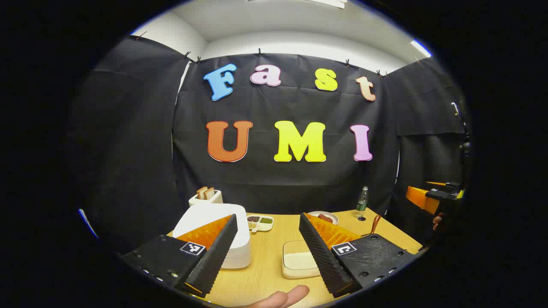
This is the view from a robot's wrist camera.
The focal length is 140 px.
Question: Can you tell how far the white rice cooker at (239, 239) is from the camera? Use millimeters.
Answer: 275

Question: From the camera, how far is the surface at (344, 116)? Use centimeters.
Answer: 78.0

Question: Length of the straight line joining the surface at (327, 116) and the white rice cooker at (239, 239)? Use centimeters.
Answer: 86.1

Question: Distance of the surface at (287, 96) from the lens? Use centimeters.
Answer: 81.6

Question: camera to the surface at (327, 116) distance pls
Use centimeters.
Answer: 80.2

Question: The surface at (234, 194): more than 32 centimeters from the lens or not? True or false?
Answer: true

